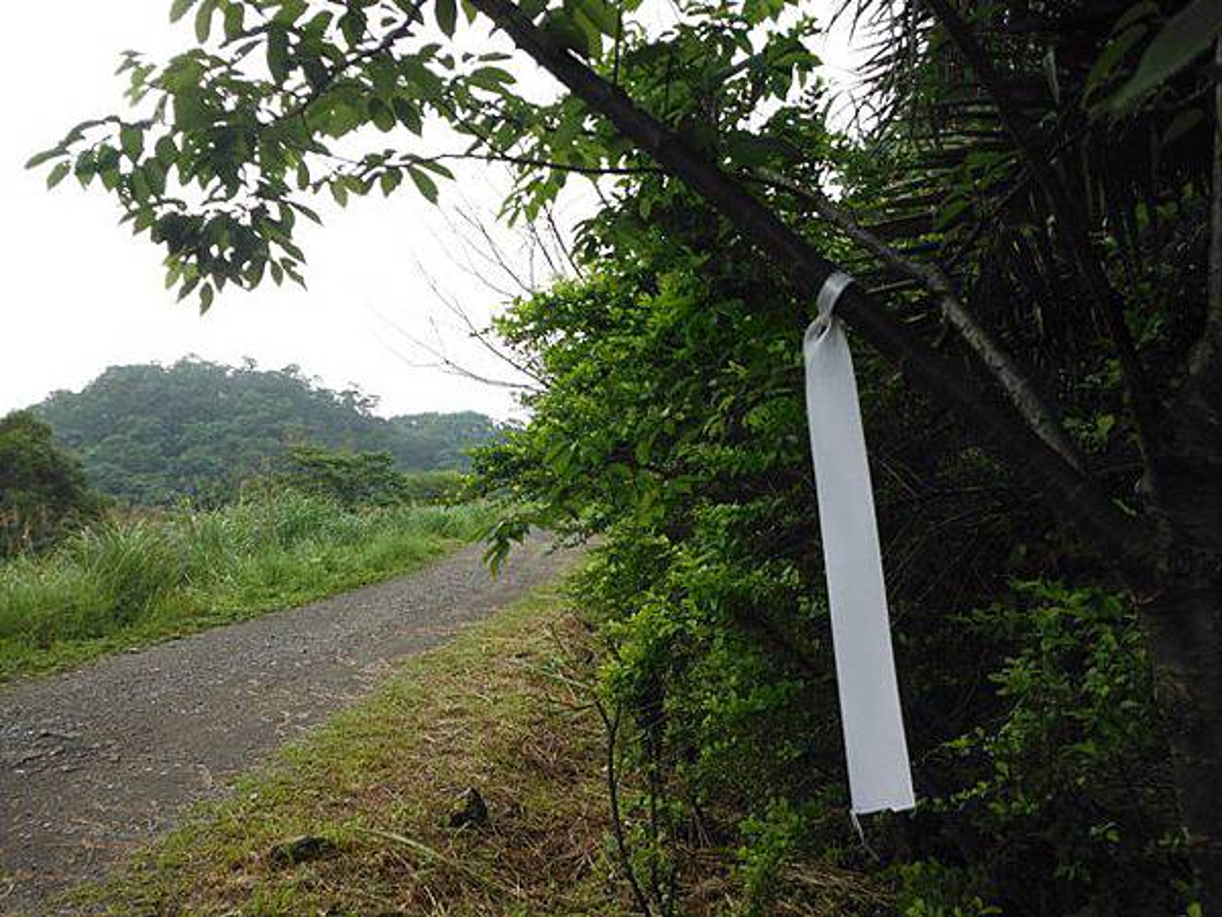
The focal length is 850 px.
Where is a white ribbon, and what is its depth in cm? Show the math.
Position in the image: (852, 565)
Endpoints: (823, 284), (880, 810)
Size in the image = √((880 − 823)² + (810 − 284)²) = 529 px
Actual size ≈ 37.7 cm
Depth = focal length × actual size ÷ size in the image = 850 × 37.7 ÷ 529 = 60.6 cm
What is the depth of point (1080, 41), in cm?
80.9
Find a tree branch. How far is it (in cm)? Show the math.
Position in the image: (952, 312)
Endpoints: (756, 170), (1082, 459)
Size in the image = √((1082 − 756)² + (459 − 170)²) = 436 px
Actual size ≈ 36.3 cm
Depth = focal length × actual size ÷ size in the image = 850 × 36.3 ÷ 436 = 70.8 cm
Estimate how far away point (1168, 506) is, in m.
0.61
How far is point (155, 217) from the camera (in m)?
0.87
